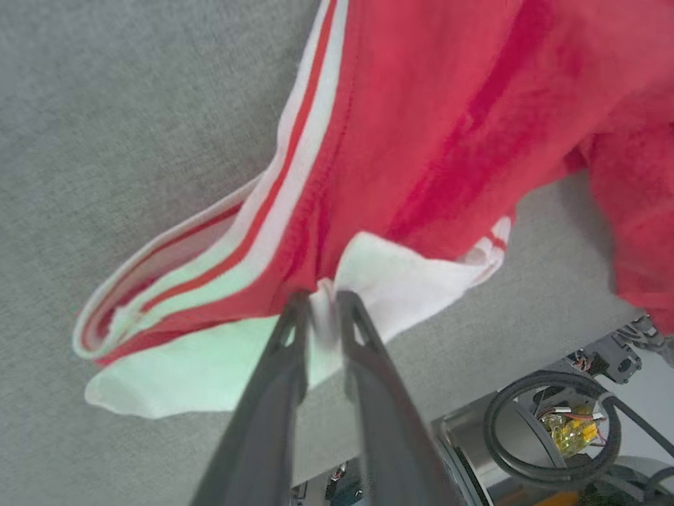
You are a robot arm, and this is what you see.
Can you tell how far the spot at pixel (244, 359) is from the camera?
Roughly 12.2 cm.
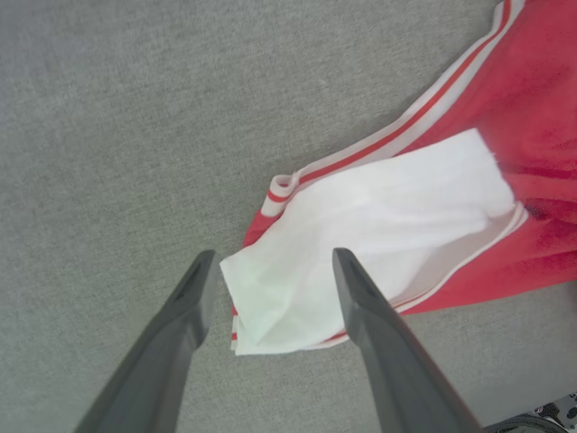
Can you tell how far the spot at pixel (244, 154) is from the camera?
Roughly 14.3 cm.
